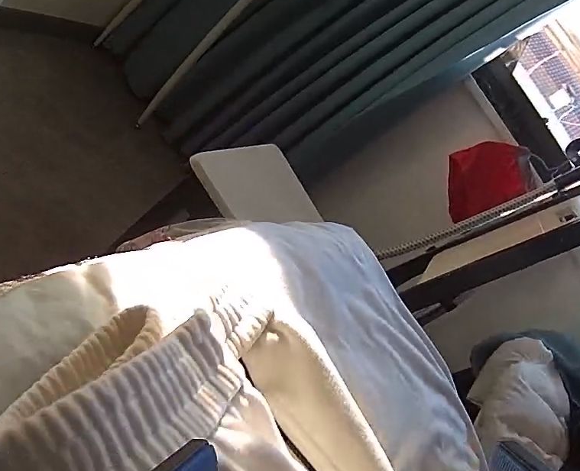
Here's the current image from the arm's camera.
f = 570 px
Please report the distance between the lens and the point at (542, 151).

Around 1491 mm.

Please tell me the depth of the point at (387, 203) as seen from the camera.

Around 1630 mm.

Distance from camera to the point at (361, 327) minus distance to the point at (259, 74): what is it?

Around -1174 mm.

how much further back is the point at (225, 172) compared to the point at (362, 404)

Around 623 mm.

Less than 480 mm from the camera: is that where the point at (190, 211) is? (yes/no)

No.

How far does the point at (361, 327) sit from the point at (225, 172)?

Around 613 mm.

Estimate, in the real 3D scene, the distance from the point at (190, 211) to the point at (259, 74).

Around 772 mm.

